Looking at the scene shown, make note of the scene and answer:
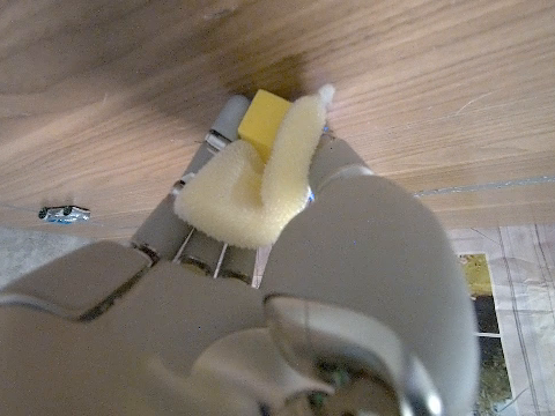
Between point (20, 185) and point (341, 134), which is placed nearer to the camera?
point (341, 134)

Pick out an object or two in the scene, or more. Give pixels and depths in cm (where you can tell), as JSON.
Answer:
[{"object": "small yellow block", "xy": [265, 117]}, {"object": "pale yellow sponge", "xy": [257, 185]}, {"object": "toy car", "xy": [64, 213], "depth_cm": 34.1}]

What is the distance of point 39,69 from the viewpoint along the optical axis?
0.12 metres

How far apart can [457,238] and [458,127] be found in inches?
15.75

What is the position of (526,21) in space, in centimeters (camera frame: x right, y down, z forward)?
(10.0, -6.9, 11.2)

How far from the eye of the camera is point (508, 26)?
0.374ft

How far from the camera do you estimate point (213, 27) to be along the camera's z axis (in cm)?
10.8

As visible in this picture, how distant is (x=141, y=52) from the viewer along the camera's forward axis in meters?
0.12

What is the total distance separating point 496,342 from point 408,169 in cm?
40.0

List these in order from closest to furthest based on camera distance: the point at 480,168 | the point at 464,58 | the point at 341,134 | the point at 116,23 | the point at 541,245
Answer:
the point at 116,23 < the point at 464,58 < the point at 341,134 < the point at 480,168 < the point at 541,245

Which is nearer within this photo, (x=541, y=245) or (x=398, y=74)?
(x=398, y=74)

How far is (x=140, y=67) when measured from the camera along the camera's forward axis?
12.5 centimetres

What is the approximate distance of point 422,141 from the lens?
197 mm

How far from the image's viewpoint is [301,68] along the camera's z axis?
0.424 ft

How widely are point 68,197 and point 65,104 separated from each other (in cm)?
20.4

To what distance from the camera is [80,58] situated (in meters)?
0.12

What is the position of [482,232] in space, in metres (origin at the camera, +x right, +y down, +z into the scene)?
(0.370, 0.043, 0.490)

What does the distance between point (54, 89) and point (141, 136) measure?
2.08 inches
